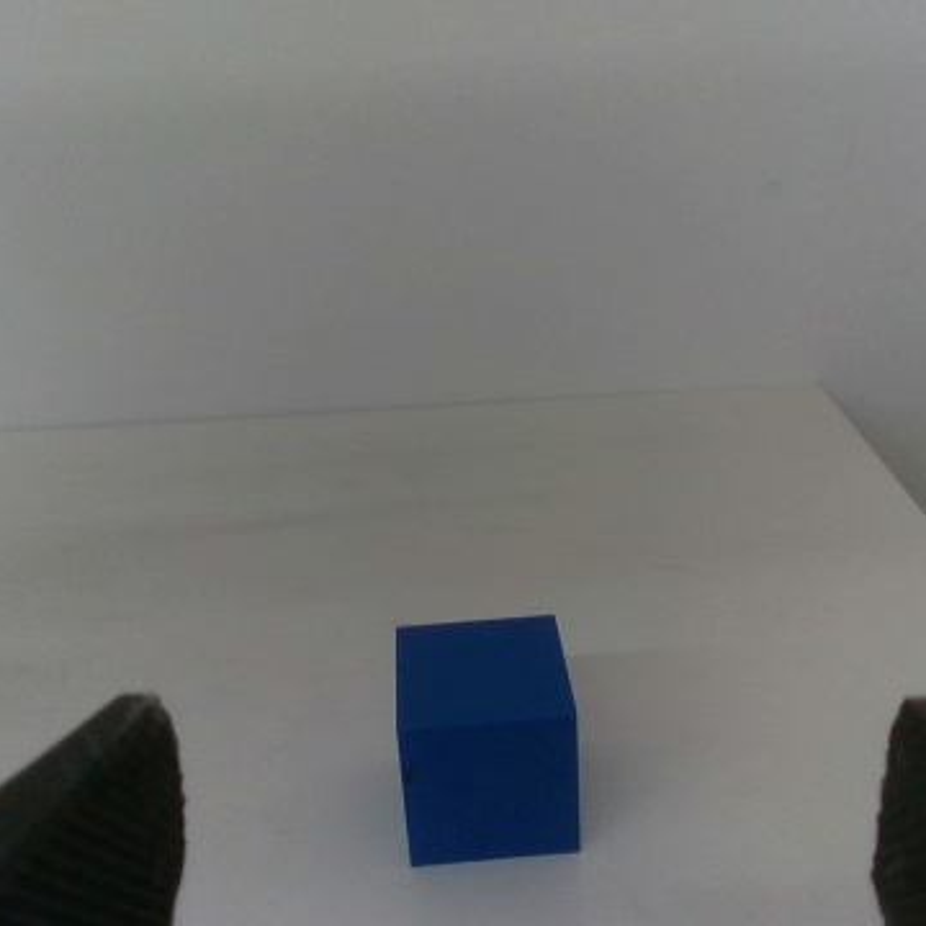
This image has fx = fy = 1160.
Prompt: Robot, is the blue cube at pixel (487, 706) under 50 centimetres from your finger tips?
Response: yep

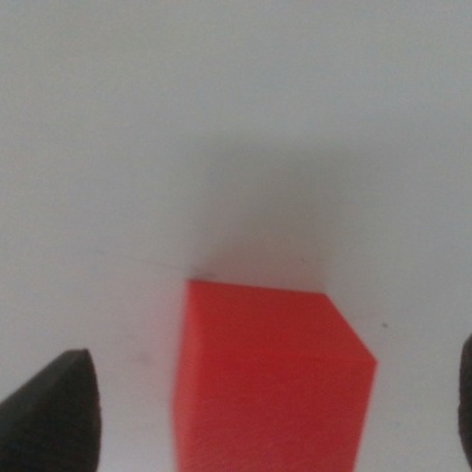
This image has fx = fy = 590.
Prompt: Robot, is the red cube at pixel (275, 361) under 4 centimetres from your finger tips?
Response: yep

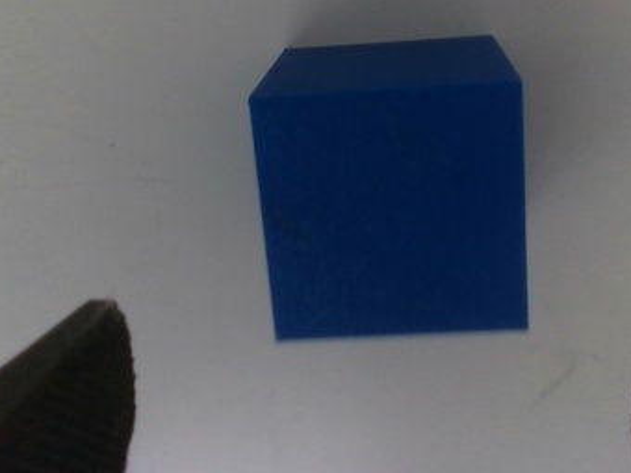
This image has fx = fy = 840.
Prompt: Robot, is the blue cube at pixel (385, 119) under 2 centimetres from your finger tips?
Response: nope

